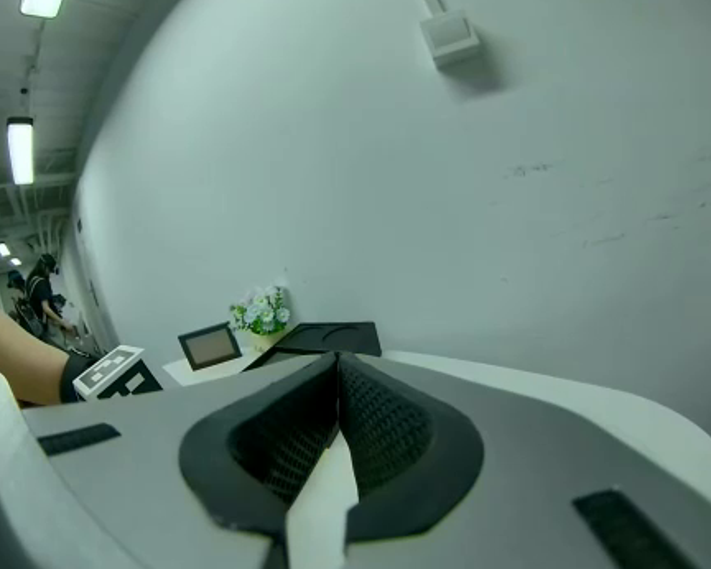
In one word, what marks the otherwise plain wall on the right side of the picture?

Scuffs

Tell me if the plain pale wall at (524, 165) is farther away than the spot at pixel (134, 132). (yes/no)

No

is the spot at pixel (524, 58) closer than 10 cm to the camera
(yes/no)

No

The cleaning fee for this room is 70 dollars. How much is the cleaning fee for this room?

The cleaning fee is 70 dollars.

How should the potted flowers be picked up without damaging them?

Grip them gently by the pot rather than by the blooms or leaves.

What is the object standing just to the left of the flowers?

It is a dark-framed picture frame.

